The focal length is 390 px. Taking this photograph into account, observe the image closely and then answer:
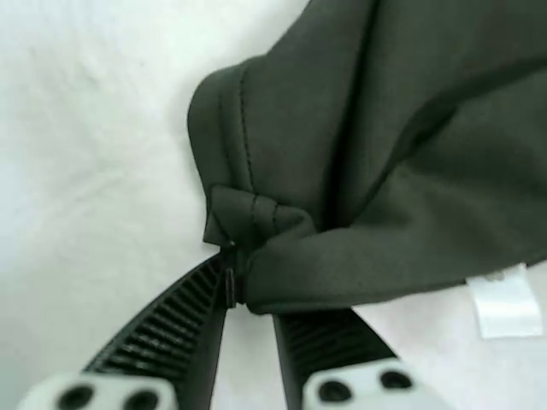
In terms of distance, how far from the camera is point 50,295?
149 millimetres

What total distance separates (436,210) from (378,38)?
0.05 meters

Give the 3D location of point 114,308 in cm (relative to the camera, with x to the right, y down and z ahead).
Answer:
(-5.9, 3.8, 14.4)

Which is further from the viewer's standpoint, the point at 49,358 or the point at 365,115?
the point at 49,358

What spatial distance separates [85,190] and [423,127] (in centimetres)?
11.5

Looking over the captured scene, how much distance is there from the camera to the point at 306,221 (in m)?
0.11

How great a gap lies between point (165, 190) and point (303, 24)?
0.07 metres

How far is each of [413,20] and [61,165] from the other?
0.410 ft

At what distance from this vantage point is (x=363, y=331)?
0.09 meters

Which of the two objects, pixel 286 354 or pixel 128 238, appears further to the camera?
pixel 128 238

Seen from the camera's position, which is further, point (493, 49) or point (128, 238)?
point (128, 238)

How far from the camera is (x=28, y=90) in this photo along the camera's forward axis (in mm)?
140

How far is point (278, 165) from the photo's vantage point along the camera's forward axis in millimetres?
112

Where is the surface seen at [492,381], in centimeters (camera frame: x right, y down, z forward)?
(6.8, 5.4, 11.9)

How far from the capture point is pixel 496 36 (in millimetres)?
103

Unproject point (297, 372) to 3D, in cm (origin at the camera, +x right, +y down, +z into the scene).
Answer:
(0.5, 3.5, 8.2)

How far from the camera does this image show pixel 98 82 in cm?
13.4

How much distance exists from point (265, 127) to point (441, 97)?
49 mm

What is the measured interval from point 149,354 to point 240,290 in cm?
3.8

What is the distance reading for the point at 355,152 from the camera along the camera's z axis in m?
0.11

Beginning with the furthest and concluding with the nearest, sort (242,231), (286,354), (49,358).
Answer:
(49,358)
(242,231)
(286,354)

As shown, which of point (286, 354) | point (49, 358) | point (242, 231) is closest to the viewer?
point (286, 354)

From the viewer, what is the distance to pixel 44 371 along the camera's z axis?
0.15 metres
